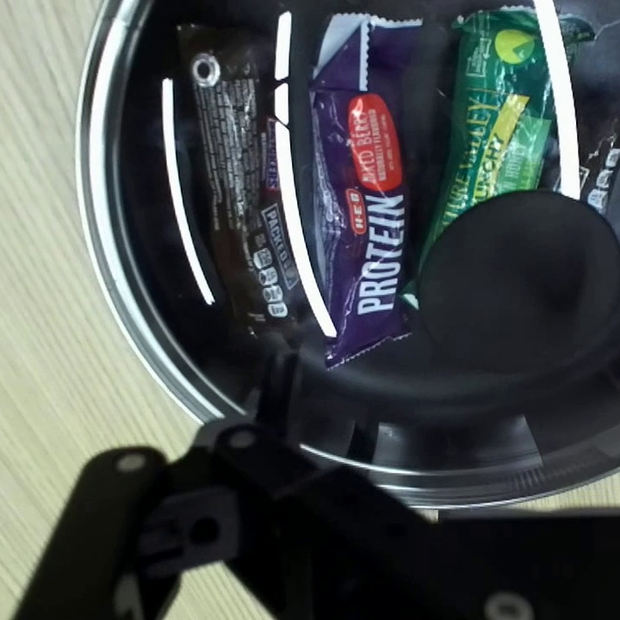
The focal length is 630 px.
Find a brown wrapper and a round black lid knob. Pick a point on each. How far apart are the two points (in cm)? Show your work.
Brown wrapper: at (233, 173), depth: about 25.2 cm
Round black lid knob: at (523, 276), depth: about 18.2 cm
Offset in the image plane: about 10.6 cm
Depth offset = 25.2 - 18.2 = 7.0 cm
Total distance = sqrt(offset in the image plane^2 + depth offset^2) = sqrt(10.6^2 + 7.0^2) = 12.7 cm
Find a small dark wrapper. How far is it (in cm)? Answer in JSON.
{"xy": [609, 156], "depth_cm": 27.4}
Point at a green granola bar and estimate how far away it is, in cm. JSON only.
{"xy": [496, 121], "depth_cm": 24.0}
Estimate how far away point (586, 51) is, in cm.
25.7
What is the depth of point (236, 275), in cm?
27.9
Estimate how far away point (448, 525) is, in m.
0.092
